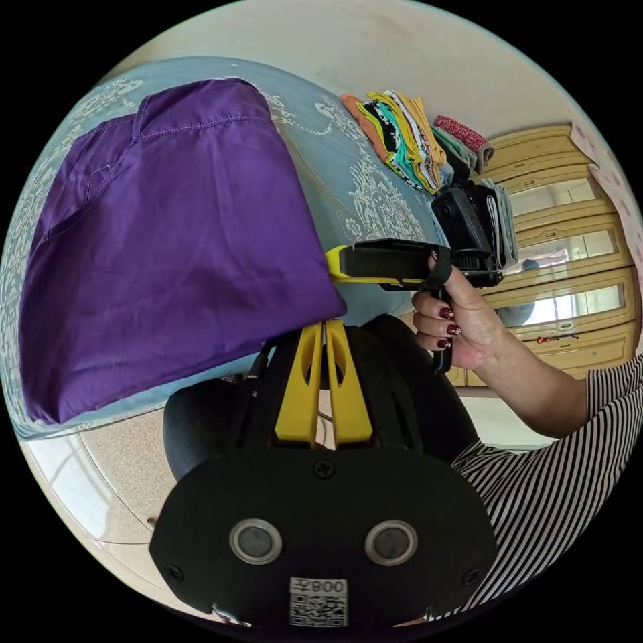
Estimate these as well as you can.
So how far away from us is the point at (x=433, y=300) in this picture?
Somewhere near 15 cm.
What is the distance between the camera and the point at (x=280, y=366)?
The point at (x=280, y=366) sits about 9 cm away.
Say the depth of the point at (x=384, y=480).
About 4 cm from the camera.
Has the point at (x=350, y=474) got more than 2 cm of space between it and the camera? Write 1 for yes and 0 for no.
1
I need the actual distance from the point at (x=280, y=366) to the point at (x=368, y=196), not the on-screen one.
Roughly 40 cm.
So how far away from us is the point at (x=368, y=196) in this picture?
About 34 cm from the camera.
